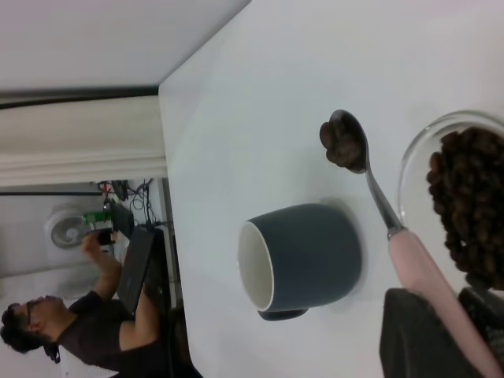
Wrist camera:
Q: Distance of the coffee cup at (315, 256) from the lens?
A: about 39.4 centimeters
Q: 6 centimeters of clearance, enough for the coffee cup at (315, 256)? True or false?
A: false
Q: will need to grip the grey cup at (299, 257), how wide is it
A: about 11.4 centimeters
